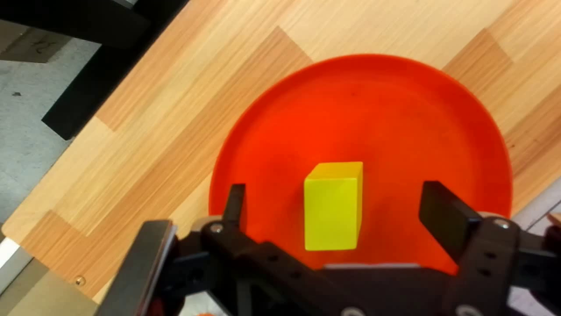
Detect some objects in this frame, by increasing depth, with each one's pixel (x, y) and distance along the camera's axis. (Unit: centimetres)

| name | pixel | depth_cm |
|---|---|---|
| yellow block | [333, 191] | 15.3 |
| red plate | [410, 123] | 20.2 |

